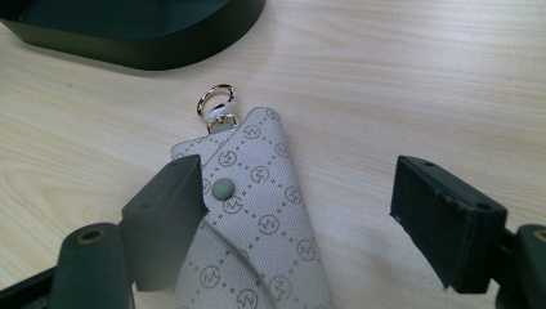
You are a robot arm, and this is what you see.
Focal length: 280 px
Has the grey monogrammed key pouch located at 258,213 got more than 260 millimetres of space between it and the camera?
no
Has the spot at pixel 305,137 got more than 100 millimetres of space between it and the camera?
yes
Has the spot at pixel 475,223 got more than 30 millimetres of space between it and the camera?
yes
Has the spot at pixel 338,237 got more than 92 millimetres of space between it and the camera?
yes
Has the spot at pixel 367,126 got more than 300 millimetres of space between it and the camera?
no
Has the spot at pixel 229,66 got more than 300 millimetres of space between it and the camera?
no
